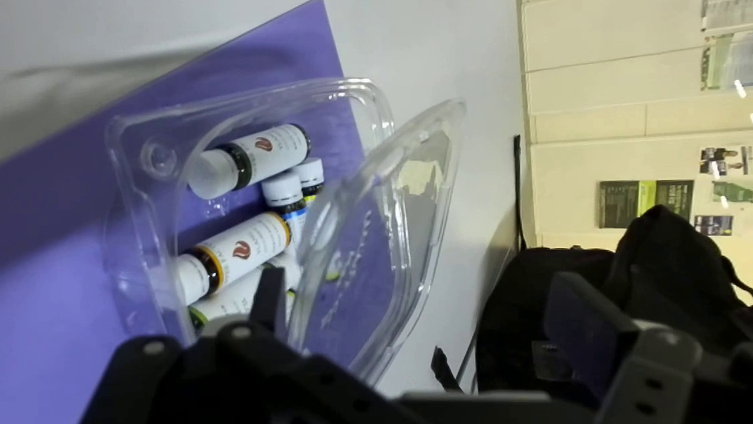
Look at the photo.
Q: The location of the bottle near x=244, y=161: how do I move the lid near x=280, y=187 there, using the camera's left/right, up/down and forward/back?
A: 14 mm left, then 10 mm up, then 34 mm back
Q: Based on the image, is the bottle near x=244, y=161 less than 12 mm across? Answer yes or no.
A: no
